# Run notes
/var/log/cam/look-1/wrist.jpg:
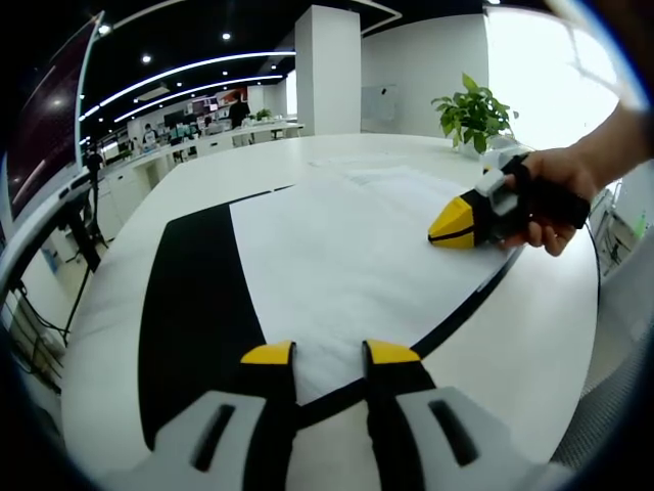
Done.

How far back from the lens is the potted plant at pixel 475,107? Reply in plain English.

It's about 58.8 cm away.

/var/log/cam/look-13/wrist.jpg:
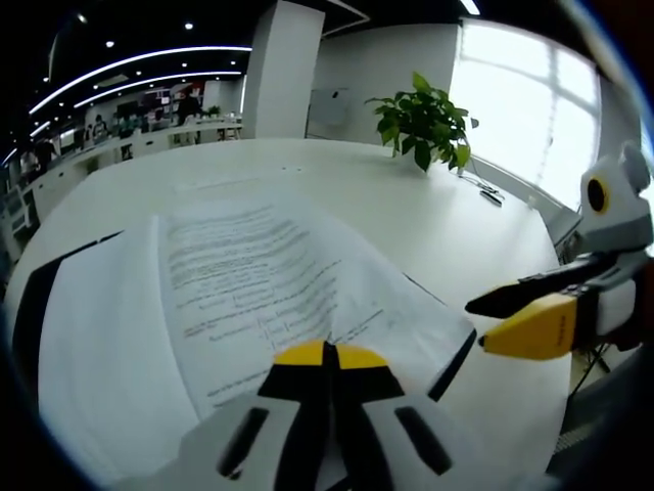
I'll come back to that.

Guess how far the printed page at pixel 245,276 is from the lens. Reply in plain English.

Estimated at 15.6 cm.

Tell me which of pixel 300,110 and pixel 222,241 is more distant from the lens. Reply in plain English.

Pixel 300,110 lies farther out.

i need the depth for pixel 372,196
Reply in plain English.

It's 37.5 cm away.

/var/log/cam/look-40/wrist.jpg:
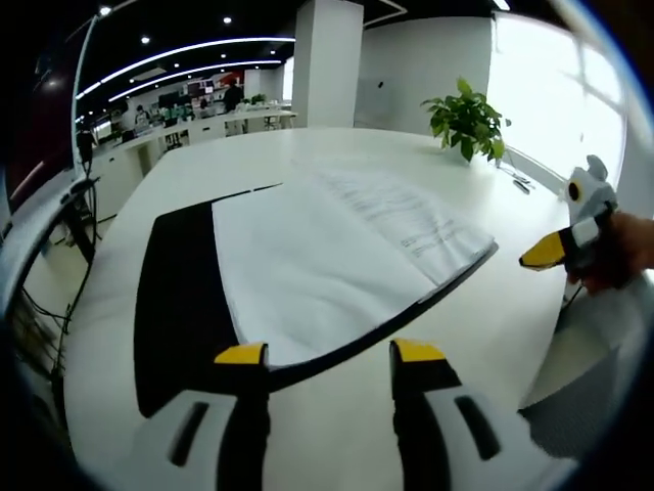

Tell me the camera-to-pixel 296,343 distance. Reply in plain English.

The depth is 15.4 cm.

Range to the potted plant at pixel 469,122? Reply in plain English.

The camera is 62.1 cm from the potted plant at pixel 469,122.

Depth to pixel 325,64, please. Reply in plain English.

I'd estimate 202.5 cm.

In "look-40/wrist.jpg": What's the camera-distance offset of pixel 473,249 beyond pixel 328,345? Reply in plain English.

Estimated 9.1 cm.

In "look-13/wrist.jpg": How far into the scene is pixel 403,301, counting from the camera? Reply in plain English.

The camera is 15.5 cm from pixel 403,301.

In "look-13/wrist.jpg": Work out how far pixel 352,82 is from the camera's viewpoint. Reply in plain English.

244.5 cm.

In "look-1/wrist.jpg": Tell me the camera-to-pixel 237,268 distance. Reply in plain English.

Its depth is about 18.6 cm.

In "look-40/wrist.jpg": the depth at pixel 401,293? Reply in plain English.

It's about 19.3 cm away.

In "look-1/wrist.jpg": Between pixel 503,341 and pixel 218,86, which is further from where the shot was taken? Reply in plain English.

Pixel 218,86, by depth.

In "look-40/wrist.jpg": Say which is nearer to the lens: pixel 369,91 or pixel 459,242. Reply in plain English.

Should be pixel 459,242.

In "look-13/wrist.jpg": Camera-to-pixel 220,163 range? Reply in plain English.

Pixel 220,163 sits about 45.0 cm away.

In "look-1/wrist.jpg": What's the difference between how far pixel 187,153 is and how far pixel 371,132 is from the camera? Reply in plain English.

Roughly 67.2 cm.

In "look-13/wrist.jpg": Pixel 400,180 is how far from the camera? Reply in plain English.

53.2 cm or so.

